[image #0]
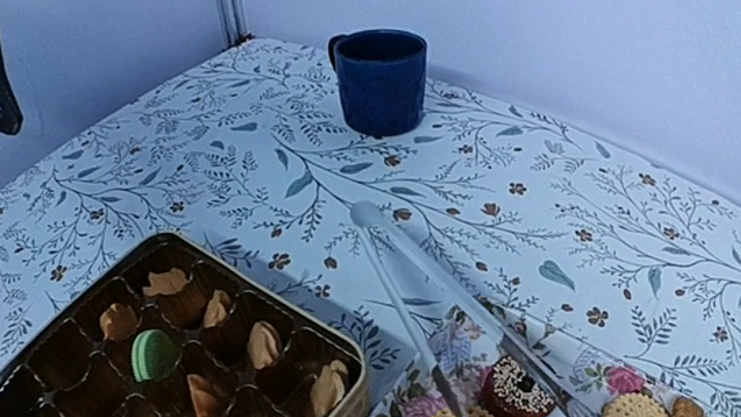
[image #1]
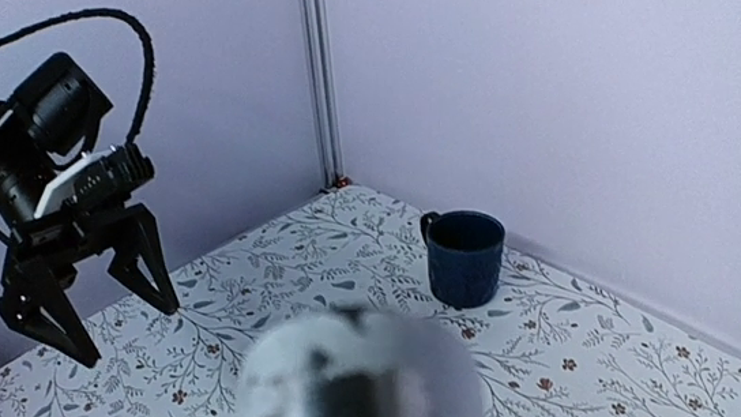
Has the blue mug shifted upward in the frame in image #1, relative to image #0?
no

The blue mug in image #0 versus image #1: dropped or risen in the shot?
risen

